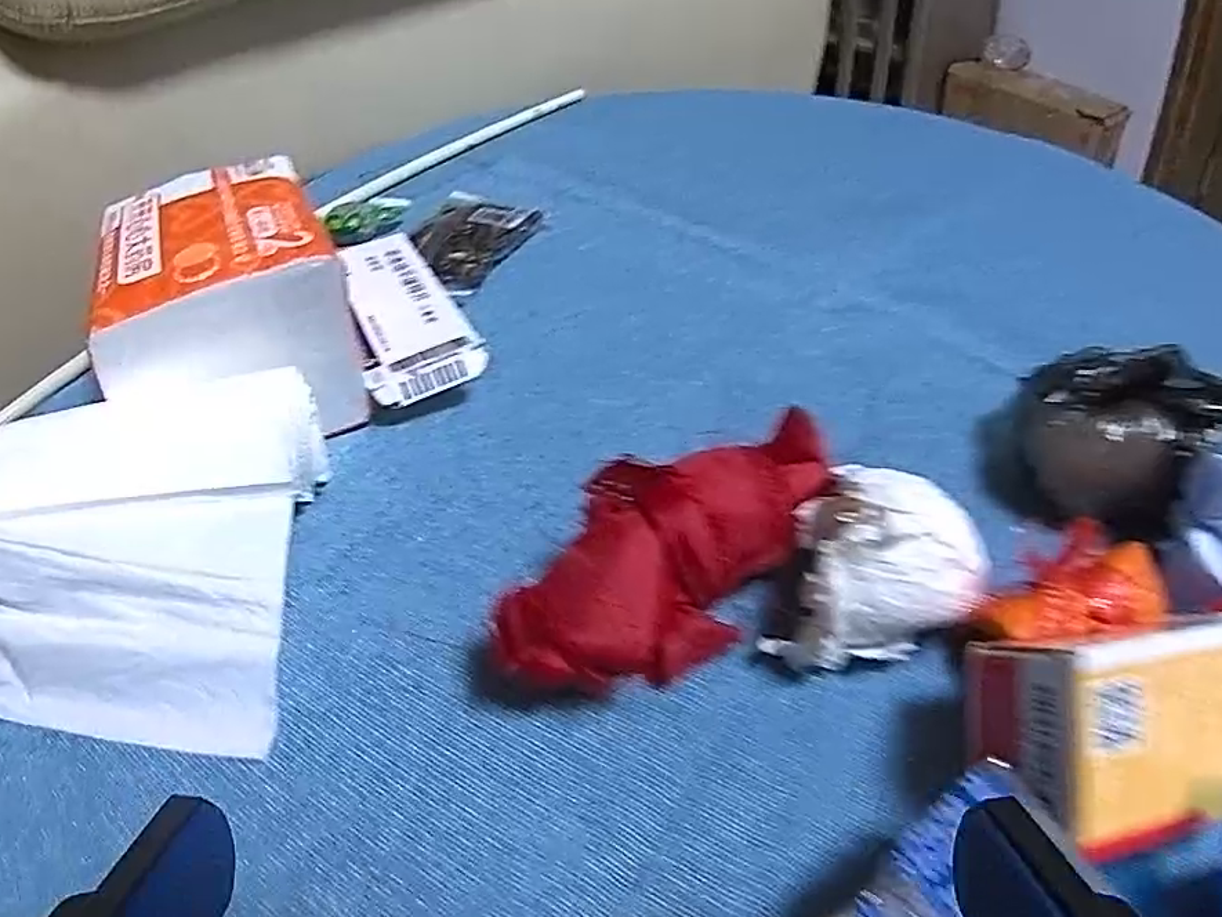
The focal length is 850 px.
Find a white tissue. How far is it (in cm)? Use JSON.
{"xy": [900, 564], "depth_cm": 20.2}
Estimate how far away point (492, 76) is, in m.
0.553
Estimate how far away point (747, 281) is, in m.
0.376
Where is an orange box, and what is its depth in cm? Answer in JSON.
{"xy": [217, 276], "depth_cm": 23.8}
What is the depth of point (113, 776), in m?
0.197
